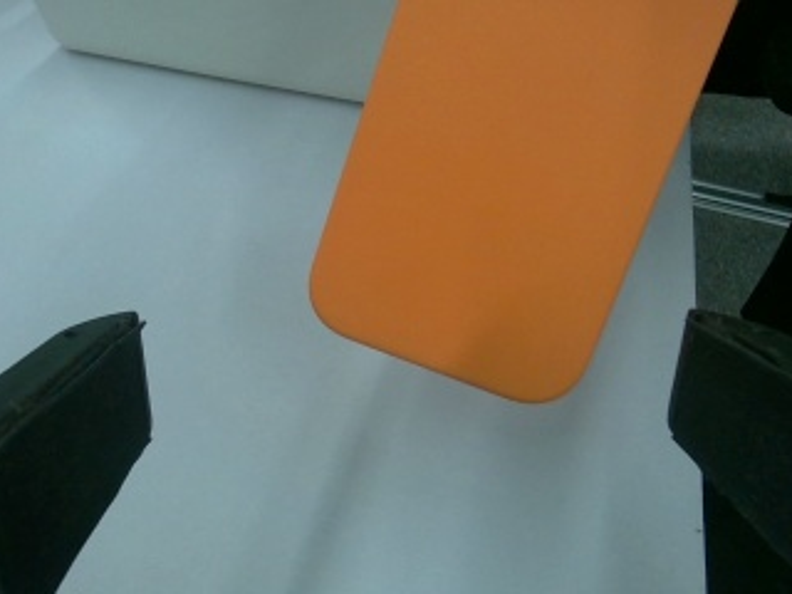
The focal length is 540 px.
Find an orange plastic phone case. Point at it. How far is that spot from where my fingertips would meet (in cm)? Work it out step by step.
Where the fingertips would meet: at (397, 332), depth ~ 11.4 cm
Orange plastic phone case: at (530, 100), depth ~ 12.8 cm
Ahead = object depth - fingertip depth = 12.8 - 11.4 = 1.4 cm
Right of the fingertips ~ 3.3 cm
Down from the fingertips ~ -5.5 cm
Distance = sqrt(ahead**2 + right**2 + down**2) = sqrt(1.4**2 + 3.3**2 + (-5.5)**2) = 6.6 cm
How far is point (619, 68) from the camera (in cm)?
12.4
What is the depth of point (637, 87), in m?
0.124
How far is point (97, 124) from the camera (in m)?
0.311
